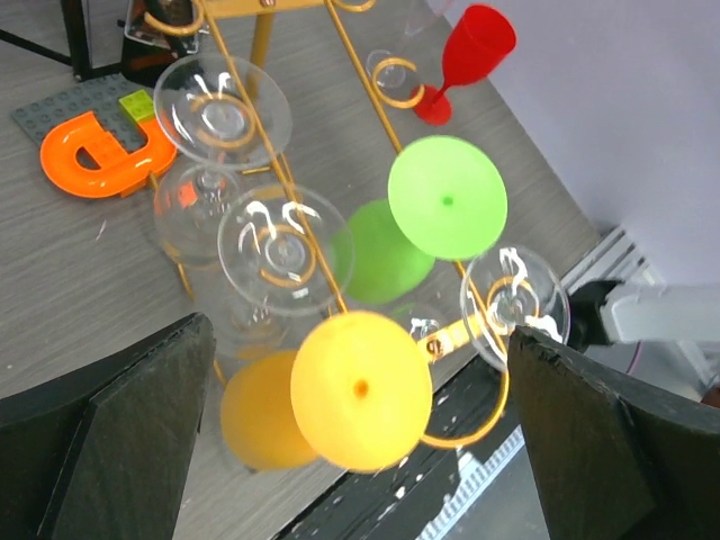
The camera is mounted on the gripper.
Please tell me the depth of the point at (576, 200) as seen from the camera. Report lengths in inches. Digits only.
35.6
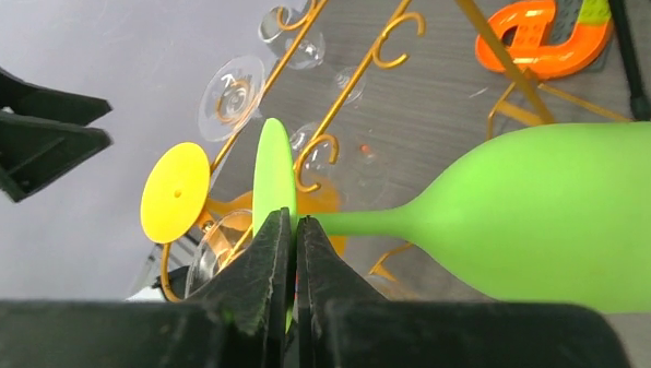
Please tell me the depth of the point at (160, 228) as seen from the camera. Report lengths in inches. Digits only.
13.0
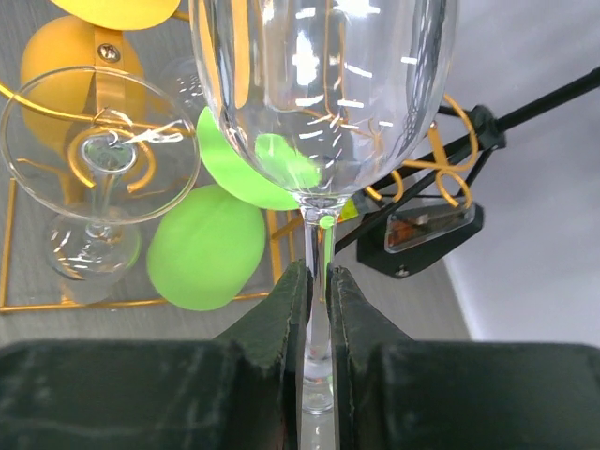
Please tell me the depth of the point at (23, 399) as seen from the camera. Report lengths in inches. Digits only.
1.3
